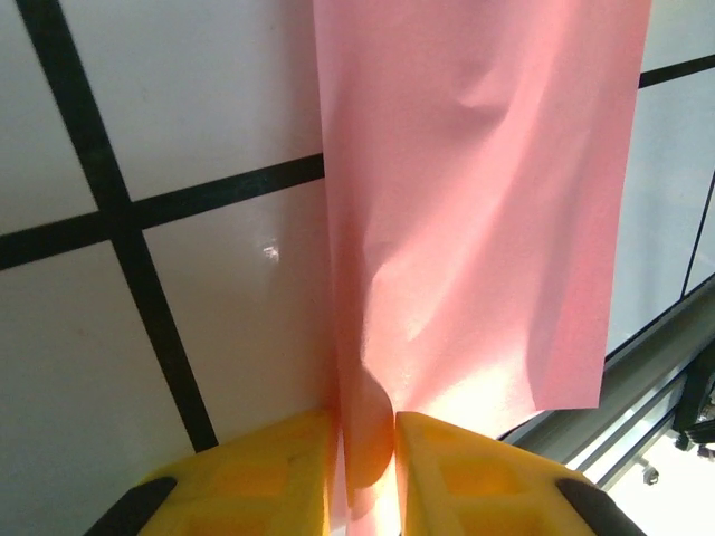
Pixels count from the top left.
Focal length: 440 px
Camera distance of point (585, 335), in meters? about 0.138 meters
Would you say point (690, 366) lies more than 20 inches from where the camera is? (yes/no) no
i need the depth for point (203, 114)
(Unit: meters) about 0.059 meters
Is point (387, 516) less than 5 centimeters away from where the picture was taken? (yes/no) no
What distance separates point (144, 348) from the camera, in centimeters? about 6.6 centimeters
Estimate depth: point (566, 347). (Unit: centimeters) about 13.7 centimeters
